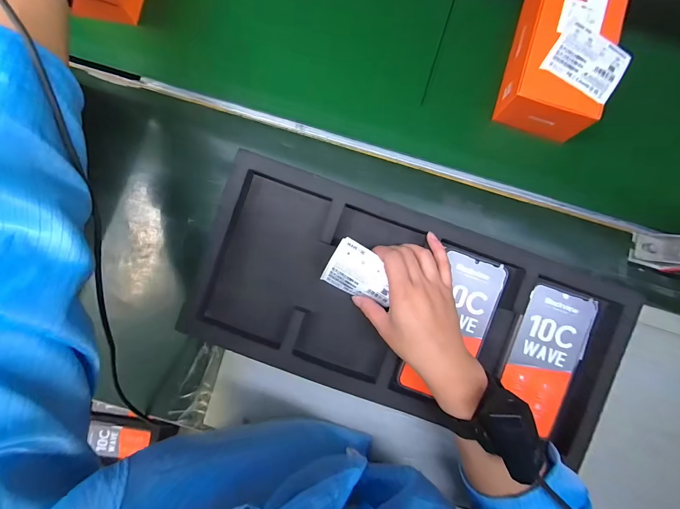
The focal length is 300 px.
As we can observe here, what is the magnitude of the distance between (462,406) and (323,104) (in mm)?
672

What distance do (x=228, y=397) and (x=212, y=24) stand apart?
0.75 meters

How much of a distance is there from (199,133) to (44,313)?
0.29 meters

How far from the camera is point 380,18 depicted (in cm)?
61.3

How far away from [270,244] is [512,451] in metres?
0.31

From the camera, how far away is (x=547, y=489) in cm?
26.2

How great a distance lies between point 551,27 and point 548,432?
0.47 metres

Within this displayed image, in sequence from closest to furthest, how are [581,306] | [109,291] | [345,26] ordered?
[581,306] → [109,291] → [345,26]

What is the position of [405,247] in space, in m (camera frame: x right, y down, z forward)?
(0.071, -0.007, 0.329)

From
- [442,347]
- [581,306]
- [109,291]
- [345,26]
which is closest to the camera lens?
[442,347]

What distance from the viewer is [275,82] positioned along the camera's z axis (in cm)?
70.7

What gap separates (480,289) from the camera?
350 mm

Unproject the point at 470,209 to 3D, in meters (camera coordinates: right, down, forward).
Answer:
(0.167, -0.057, 0.387)

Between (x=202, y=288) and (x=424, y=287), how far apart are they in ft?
0.81

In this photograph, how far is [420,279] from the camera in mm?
309

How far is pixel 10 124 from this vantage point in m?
0.20

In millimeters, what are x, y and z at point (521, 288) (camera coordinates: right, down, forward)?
(208, 39, 348)

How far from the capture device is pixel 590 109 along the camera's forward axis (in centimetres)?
35.0

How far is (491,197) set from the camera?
384mm

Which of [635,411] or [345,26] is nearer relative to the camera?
[635,411]

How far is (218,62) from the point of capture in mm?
689

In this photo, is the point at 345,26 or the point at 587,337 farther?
the point at 345,26

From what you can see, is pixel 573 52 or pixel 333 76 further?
pixel 333 76
